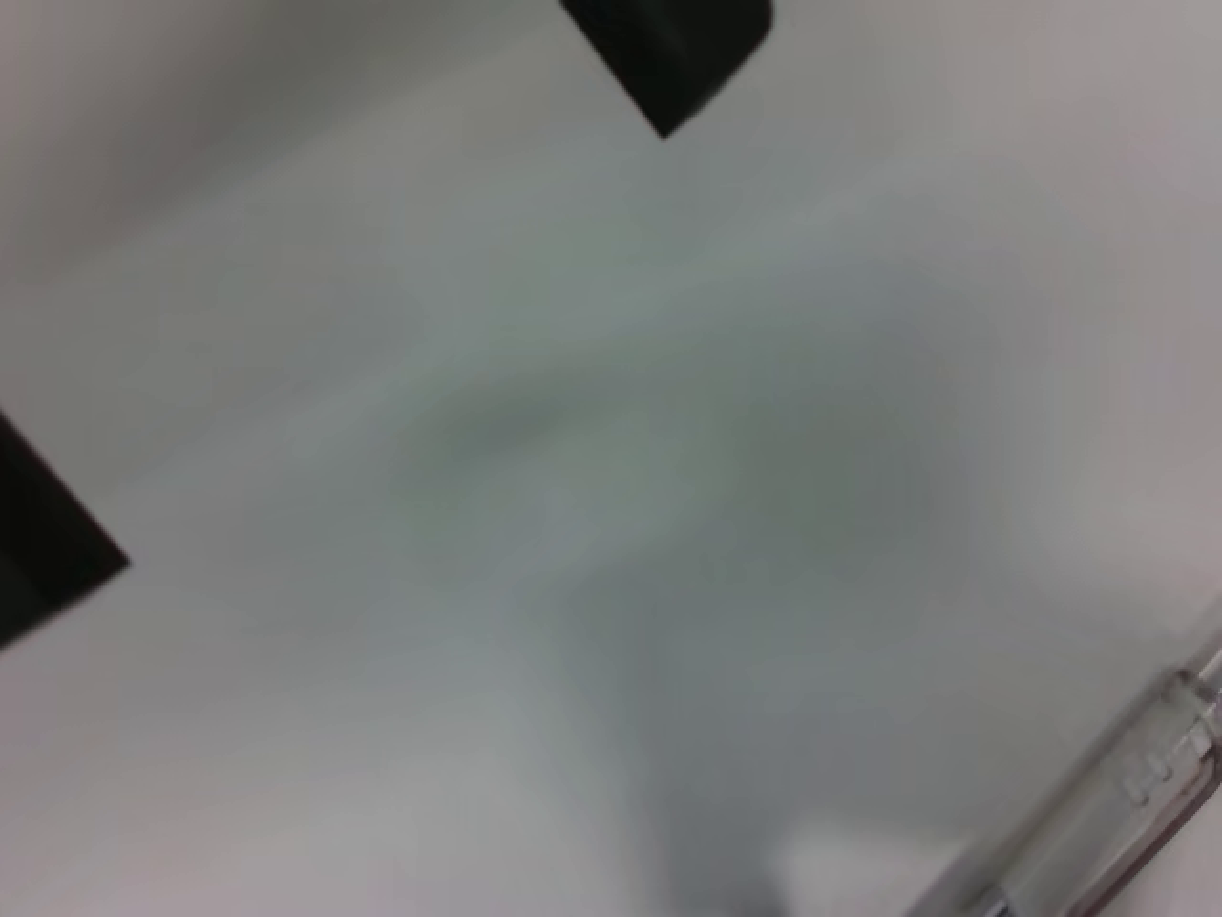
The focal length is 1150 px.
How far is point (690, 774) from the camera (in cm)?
18.5
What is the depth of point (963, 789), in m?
0.182
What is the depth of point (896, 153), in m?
0.177
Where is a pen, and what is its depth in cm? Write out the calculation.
Location: (1117, 793)
Opposite edges: (1072, 770), (1154, 853)
Apparent size = sqrt((1154 - 1072)^2 + (853 - 770)^2) = 117 px
Physical size ≈ 1.8 cm
Depth = focal length * physical size / apparent size = 1150 * 1.8 / 117 = 17.7 cm
